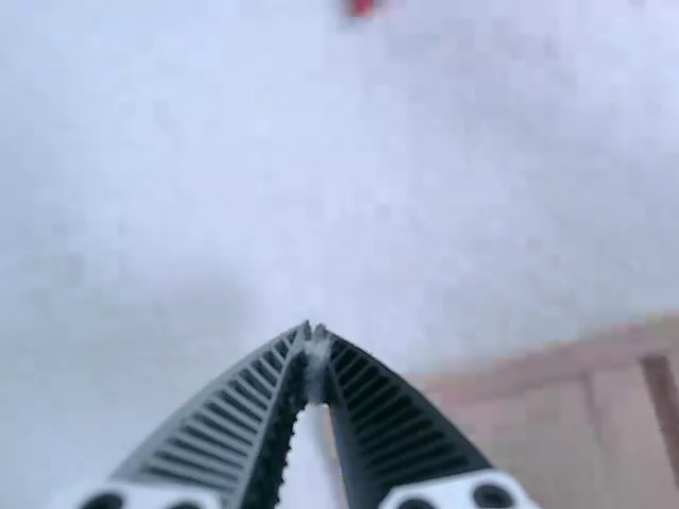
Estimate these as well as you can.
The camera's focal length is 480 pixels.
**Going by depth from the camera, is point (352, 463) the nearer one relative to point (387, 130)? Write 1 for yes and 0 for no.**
1

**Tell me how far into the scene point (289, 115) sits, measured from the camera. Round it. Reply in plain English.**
About 0.17 metres from the camera.

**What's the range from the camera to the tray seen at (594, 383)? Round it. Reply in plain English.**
0.16 metres.

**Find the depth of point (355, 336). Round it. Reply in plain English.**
0.16 metres or so.

